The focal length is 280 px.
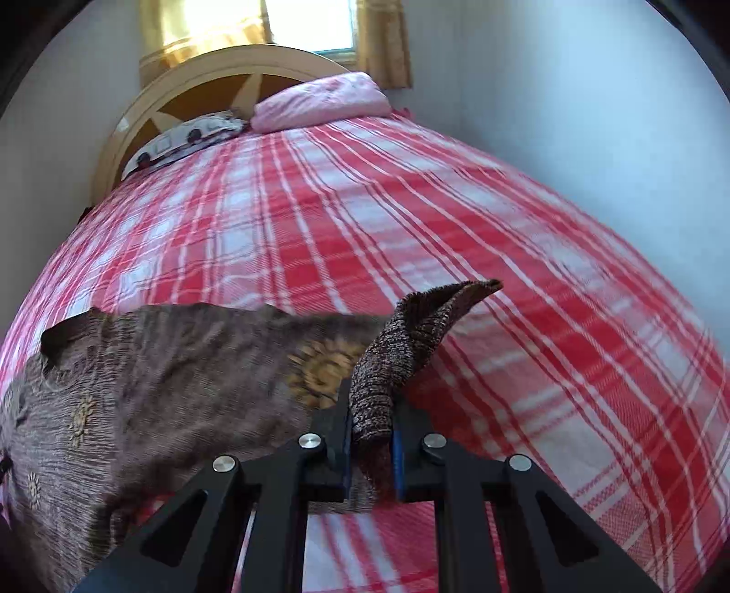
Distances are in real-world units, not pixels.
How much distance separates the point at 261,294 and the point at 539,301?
24.9 cm

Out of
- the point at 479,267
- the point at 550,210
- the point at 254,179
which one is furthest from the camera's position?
the point at 254,179

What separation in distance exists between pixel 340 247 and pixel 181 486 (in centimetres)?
25.4

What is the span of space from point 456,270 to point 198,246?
0.317 m

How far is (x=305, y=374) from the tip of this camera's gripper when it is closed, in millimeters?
58

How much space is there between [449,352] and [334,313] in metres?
0.089

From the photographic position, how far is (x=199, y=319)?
213 mm

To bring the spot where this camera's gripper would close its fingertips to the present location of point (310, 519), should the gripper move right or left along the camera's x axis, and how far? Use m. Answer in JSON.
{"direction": "left", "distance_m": 0.030}

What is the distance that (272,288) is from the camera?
0.806 ft

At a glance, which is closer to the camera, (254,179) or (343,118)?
(254,179)

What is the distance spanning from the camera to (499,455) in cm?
12.8

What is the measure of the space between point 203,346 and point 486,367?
209 mm

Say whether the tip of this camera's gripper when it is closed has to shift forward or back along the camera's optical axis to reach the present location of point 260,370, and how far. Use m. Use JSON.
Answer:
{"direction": "forward", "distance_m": 0.046}

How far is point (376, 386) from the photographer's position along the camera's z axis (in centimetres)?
9.8

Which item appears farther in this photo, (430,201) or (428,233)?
(430,201)

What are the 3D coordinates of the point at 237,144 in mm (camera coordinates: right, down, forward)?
(-478, -617, 804)

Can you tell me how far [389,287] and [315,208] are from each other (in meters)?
0.187

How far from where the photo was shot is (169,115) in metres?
0.931

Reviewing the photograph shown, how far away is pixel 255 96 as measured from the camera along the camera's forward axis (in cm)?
105.3

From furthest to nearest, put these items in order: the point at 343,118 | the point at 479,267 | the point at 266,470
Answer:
the point at 343,118 → the point at 479,267 → the point at 266,470

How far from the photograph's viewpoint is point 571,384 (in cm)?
15.1

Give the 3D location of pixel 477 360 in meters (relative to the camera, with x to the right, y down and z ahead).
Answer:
(0.073, 0.031, 0.177)

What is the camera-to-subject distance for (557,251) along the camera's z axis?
0.267 metres

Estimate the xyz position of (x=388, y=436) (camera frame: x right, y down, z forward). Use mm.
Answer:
(7, 39, 84)

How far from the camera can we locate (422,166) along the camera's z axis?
0.450 m

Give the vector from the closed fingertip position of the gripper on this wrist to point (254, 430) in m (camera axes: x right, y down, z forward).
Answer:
(-0.065, 0.030, 0.011)

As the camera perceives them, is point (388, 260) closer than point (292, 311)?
No
